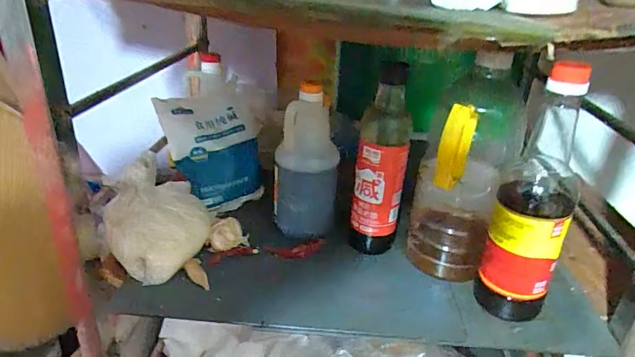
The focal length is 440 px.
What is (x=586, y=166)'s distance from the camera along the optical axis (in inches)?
33.06

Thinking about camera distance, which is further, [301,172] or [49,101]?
[301,172]

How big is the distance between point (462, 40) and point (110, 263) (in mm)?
460

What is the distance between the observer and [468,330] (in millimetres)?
492

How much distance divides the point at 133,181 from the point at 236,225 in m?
0.144

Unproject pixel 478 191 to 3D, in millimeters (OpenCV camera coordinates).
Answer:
(191, 15, 514)

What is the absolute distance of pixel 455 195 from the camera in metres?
0.513

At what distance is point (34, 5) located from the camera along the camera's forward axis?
1.262 ft

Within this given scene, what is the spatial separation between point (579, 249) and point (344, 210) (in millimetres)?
346

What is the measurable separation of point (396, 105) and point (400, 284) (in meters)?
0.222

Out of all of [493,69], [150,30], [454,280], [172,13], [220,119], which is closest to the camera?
[493,69]

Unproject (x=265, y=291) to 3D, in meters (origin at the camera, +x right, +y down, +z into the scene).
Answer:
(-0.061, 0.133, 0.511)

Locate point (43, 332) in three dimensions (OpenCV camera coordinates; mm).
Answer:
(-418, 236, 664)

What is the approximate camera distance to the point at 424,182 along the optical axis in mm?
560

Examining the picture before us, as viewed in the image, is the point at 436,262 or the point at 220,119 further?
the point at 220,119

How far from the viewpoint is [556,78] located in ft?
1.334

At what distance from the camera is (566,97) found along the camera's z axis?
408 mm

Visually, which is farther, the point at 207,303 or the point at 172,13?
the point at 172,13

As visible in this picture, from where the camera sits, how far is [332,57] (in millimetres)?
888

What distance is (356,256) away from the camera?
23.01 inches

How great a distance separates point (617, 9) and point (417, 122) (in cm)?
22.0

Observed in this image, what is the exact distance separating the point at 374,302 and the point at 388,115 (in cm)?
22.5

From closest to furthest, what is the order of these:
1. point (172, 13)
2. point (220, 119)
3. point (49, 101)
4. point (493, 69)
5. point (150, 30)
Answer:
point (49, 101) < point (493, 69) < point (220, 119) < point (172, 13) < point (150, 30)
